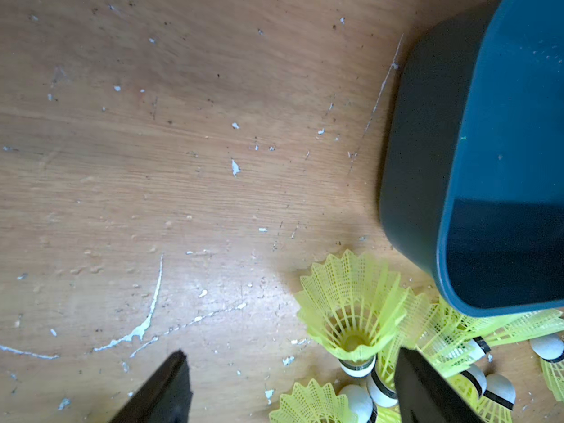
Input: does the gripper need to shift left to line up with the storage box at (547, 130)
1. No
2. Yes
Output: 1
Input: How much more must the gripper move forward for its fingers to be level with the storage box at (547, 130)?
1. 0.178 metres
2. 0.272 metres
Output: 1
